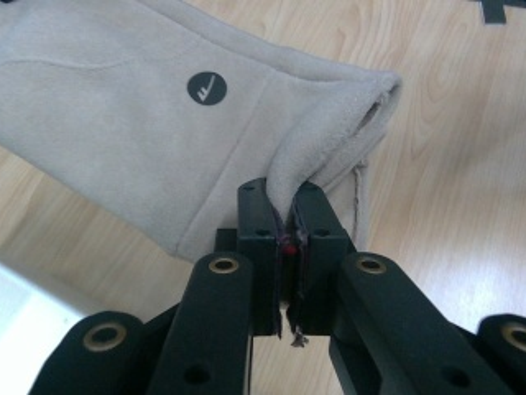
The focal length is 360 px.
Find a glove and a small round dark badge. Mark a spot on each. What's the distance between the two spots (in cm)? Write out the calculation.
Glove: at (155, 106), depth ≈ 16.1 cm
Small round dark badge: at (206, 84), depth ≈ 16.5 cm
Offset in the image plane ≈ 2.5 cm
Depth offset = 16.5 - 16.1 = 0.4 cm
Total distance = sqrt(offset in the image plane^2 + depth offset^2) = sqrt(2.5^2 + 0.4^2) = 2.5 cm
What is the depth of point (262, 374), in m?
0.269
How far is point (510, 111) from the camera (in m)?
0.343
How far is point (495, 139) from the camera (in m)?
0.332
